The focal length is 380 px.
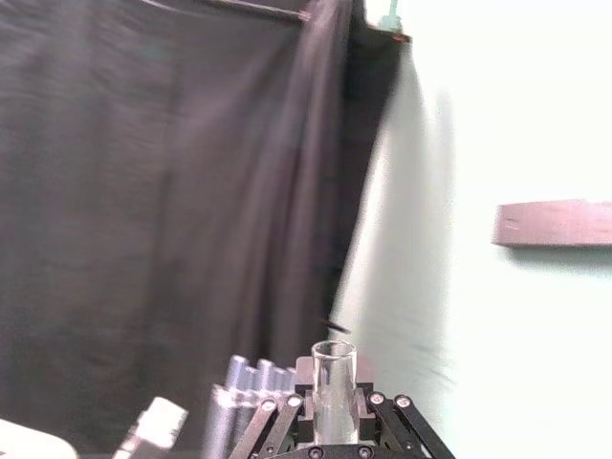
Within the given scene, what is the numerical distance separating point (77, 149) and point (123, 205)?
22.8 cm

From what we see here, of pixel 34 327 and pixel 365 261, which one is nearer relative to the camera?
pixel 34 327

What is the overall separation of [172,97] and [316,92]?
47.0 centimetres

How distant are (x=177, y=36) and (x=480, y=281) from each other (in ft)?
3.958

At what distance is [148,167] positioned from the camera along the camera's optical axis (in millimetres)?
1200

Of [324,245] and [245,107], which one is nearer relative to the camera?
[324,245]

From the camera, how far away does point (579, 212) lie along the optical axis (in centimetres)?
72.5

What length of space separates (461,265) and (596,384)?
49.0 centimetres

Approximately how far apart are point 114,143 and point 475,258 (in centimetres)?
115.7

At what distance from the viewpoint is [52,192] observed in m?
1.174

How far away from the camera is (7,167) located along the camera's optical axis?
3.822ft

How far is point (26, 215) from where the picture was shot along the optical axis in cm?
116.5

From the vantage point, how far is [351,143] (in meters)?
1.258

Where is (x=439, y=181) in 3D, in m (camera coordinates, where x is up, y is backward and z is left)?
(0.175, -1.210, -0.417)

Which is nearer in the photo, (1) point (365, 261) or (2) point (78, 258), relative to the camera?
(2) point (78, 258)

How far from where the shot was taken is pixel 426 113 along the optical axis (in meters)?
1.365

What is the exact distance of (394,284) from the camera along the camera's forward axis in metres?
1.416

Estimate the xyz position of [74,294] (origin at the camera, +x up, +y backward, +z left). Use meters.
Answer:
(-0.183, -1.170, 0.738)

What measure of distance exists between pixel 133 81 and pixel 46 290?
0.716m

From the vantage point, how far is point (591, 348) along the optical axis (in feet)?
2.242

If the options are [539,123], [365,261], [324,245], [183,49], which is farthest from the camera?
[365,261]

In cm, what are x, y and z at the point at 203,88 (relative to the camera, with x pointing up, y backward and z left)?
(48.3, -123.0, 35.0)

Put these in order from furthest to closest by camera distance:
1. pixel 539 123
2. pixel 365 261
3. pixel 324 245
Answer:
pixel 365 261 → pixel 324 245 → pixel 539 123
